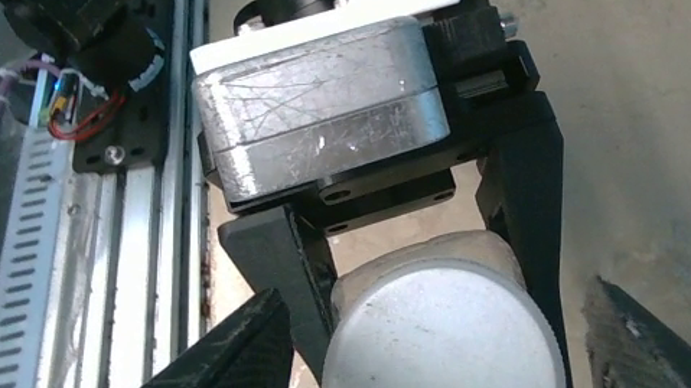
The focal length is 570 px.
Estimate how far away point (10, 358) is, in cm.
37.8
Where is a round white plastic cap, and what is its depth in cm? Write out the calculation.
Position in the image: (445, 371)
Opposite edges: (326, 364), (561, 364)
Apparent size = 561 - 326 = 235 px
Real size ≈ 3.7 cm
Depth = focal length · real size / apparent size = 570 · 3.7 / 235 = 9.0 cm
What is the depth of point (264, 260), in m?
0.149
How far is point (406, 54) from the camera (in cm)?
9.7
